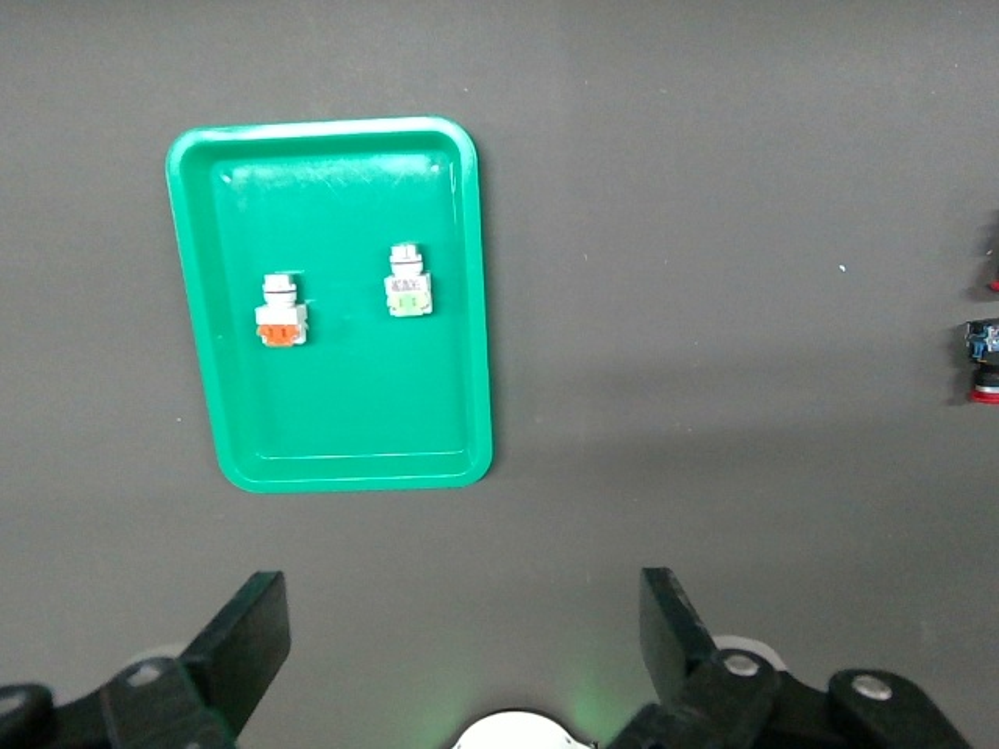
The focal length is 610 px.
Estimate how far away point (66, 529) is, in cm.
63.2
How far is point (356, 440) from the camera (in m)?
0.598
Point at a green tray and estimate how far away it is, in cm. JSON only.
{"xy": [376, 404], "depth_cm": 58.8}
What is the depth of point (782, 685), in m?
0.105
